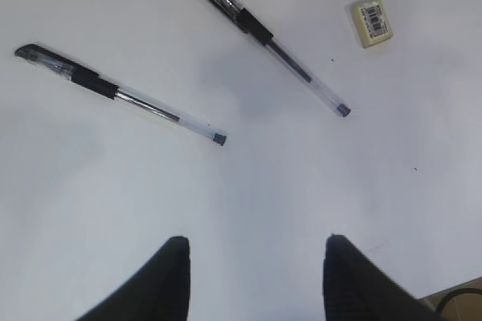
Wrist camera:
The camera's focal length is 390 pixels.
How far across, left or right, is the pen at (36,54) from the jaws?
[a] left by 14.6 cm
[b] right by 14.6 cm
[a] left by 14.6 cm
Would the gripper still be short of the pen at (36,54) after advancing 13 cm in the direction it points?
[a] No
[b] Yes
[b] Yes
On the wrist camera, does the arm need to shift up or down to be pointed dead at the pen at (36,54)?
[a] up
[b] down
[a] up
